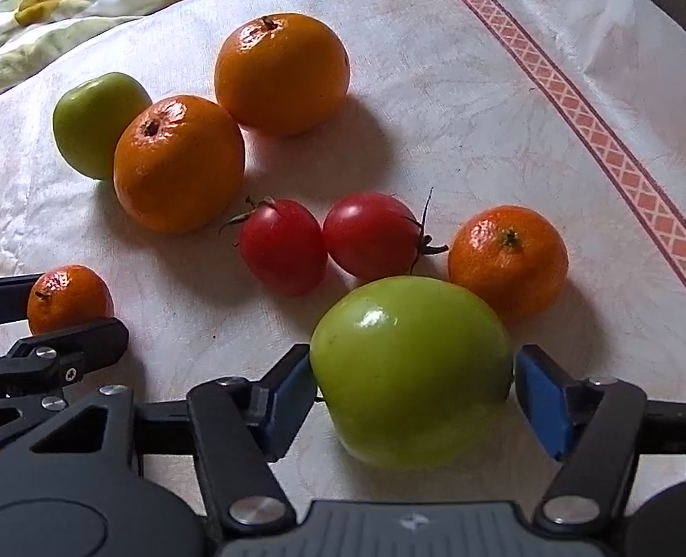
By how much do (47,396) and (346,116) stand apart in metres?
0.175

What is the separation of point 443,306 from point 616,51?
0.538ft

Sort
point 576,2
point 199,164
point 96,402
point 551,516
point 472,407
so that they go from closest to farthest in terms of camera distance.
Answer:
point 551,516 < point 96,402 < point 472,407 < point 199,164 < point 576,2

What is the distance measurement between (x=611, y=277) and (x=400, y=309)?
99mm

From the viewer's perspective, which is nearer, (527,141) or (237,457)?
(237,457)

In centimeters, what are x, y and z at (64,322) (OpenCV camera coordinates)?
(-10.5, 1.8, 18.1)

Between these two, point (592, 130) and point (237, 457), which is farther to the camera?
point (592, 130)

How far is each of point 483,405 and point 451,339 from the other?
0.018m

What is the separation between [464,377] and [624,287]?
0.094m

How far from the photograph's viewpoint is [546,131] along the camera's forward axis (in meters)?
0.212

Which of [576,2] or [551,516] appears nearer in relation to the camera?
[551,516]

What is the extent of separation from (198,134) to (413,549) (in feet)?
0.587

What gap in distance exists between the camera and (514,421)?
0.521ft

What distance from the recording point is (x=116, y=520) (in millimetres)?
55

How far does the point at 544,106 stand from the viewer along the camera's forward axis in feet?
0.719

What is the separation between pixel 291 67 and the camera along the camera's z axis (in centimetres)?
20.6

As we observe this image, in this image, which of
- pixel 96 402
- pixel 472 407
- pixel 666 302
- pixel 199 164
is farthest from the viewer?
pixel 199 164

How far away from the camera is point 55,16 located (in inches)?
29.48

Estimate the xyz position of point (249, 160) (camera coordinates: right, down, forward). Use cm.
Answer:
(-4.3, -5.3, 23.7)

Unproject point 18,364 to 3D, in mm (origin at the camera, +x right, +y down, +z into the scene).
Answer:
(-97, 27, 136)

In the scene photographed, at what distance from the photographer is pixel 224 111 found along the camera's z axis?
0.210 m

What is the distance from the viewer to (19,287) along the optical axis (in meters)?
0.185

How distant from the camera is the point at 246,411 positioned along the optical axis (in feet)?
0.328
